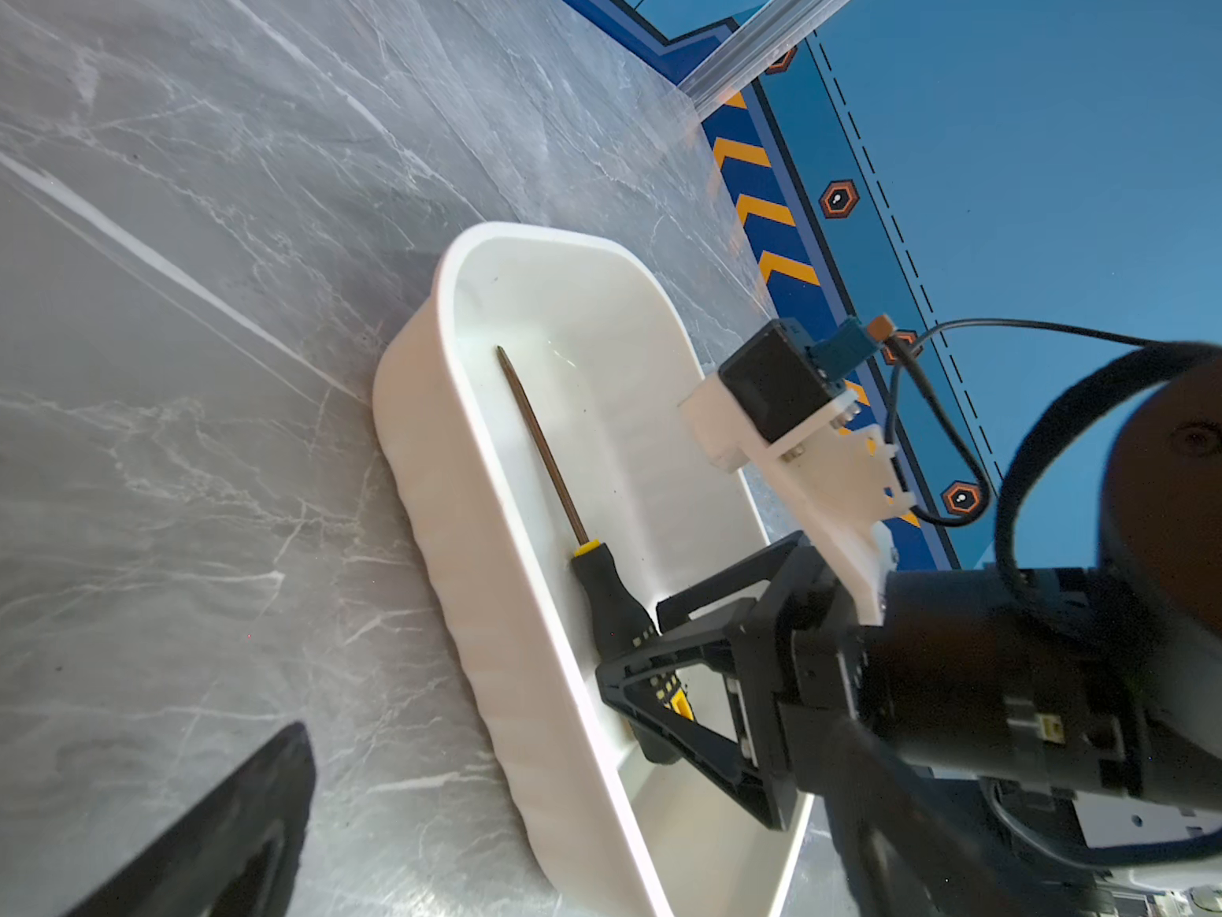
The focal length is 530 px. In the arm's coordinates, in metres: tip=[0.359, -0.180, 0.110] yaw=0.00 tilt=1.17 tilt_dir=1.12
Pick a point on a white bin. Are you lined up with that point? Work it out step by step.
White bin: pixel (460, 561)
Going straight down, the gripper lands at: (333, 765)
Gap right in the image ≈ 0.016 m
Gap up in the image ≈ 0.053 m
Image right, in the arm's axes = (cos(yaw), sin(yaw)) = (cos(0.00), sin(0.00)) = (1.000, 0.000)
Image up, in the arm's axes = (-sin(yaw), cos(yaw)) = (0.000, 1.000)
Move = gap right * image right + gap up * image up = 0.016 * (1.000, 0.000) + 0.053 * (0.000, 1.000) = (0.016, 0.053) m
Target = tip + move = (0.359, -0.180) + (0.016, 0.053) = (0.375, -0.127) m
Length of the move = sqrt(0.016^2 + 0.053^2) = 0.055 m
Lined up (within 0.02 m)? 0.055 >= 0.02, so no
